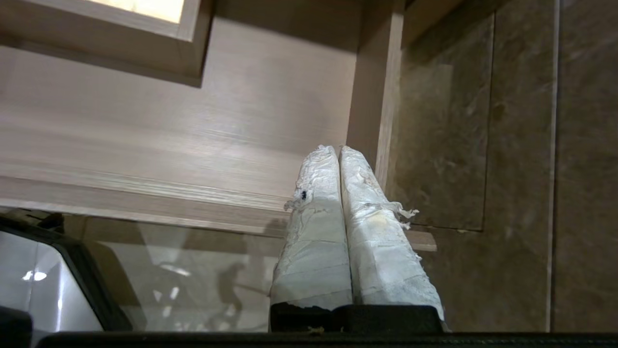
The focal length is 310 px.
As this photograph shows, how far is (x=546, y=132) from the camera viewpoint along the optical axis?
312mm

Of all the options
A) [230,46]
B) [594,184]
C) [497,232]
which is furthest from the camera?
[230,46]

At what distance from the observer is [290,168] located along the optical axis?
1.628ft

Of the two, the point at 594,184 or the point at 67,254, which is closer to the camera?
the point at 594,184

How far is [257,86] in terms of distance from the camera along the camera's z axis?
1.615ft

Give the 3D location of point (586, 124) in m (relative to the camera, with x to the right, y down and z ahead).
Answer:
(0.248, -0.046, 0.277)

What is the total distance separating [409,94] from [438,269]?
1.059ft

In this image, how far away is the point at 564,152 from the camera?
292 mm

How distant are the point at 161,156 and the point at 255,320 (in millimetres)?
447

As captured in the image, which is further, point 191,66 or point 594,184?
point 191,66

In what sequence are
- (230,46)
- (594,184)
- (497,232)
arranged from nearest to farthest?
(594,184), (497,232), (230,46)

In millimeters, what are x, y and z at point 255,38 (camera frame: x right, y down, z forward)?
(-90, -220, 497)

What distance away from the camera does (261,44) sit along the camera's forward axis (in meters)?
0.499

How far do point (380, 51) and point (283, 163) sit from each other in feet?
0.723

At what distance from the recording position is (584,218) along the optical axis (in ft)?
0.877

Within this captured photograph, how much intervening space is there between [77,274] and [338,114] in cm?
45.2

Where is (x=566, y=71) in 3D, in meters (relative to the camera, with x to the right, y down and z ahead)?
(0.250, -0.102, 0.301)

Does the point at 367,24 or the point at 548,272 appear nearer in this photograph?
the point at 548,272

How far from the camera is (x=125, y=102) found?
0.437 m

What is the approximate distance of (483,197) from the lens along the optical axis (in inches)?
14.96

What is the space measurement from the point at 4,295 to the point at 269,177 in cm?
37.2

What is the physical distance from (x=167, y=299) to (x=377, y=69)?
61.6 centimetres

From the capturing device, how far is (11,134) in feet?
1.299
